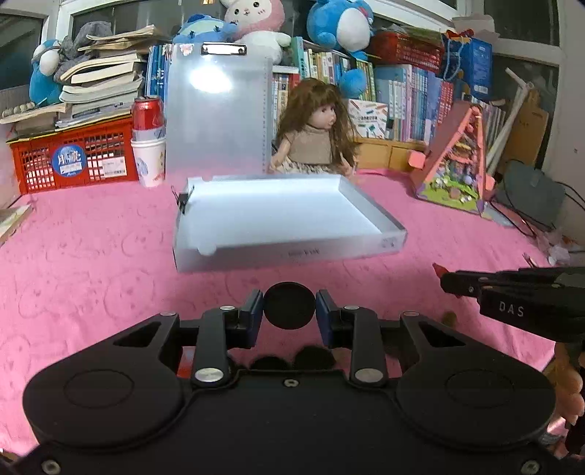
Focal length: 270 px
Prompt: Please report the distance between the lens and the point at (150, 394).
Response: 4.8 cm

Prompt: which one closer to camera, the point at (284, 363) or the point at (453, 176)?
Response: The point at (284, 363)

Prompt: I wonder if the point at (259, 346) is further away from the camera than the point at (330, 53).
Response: No

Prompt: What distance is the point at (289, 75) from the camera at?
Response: 55.2 cm

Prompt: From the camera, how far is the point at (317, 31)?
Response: 54.4 cm

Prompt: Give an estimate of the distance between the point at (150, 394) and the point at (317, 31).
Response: 73.2 cm

